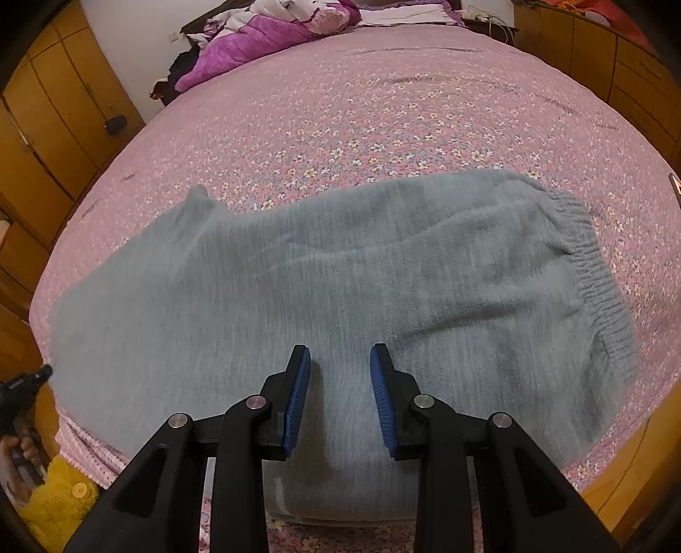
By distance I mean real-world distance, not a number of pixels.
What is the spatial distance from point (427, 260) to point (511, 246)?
4.7 centimetres

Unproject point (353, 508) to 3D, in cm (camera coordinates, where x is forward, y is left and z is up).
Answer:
(8.3, -0.5, -9.7)

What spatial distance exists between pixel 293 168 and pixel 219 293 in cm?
12.2

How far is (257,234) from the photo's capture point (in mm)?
154

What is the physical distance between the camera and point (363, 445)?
0.318ft

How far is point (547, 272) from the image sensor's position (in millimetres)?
106

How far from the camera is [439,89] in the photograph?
0.794 feet

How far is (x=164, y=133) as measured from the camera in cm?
46.7

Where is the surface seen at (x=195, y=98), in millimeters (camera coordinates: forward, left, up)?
(628, 504, 645)

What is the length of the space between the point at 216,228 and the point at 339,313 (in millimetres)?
108

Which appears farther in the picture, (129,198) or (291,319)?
(129,198)

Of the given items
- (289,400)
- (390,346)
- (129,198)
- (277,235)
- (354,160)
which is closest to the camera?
(289,400)

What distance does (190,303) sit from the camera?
15.3 centimetres

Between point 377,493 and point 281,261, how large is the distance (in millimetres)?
127

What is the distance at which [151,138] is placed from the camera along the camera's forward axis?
507 millimetres

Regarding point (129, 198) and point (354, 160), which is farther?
point (129, 198)

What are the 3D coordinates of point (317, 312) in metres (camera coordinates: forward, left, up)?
(0.128, 0.012, -0.014)

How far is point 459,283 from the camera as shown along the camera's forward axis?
11.4cm

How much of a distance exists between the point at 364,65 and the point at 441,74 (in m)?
0.15

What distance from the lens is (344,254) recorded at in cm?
13.6

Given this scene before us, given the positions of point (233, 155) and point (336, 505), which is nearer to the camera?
point (336, 505)

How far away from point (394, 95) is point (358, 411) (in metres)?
0.32

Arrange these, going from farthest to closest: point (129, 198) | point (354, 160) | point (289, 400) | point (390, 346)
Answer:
point (129, 198) → point (354, 160) → point (390, 346) → point (289, 400)
